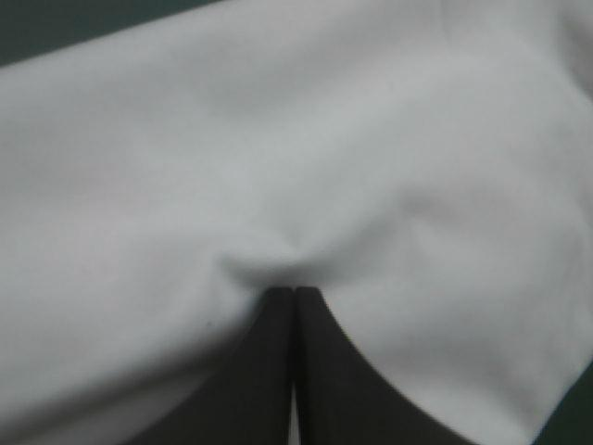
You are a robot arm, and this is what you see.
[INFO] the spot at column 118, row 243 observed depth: 0.11m
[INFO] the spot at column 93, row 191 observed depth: 0.11m
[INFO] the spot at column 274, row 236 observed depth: 0.12m
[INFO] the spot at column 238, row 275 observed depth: 0.12m
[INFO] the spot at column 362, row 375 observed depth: 0.08m
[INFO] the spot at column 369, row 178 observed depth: 0.14m
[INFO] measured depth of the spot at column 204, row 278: 0.11m
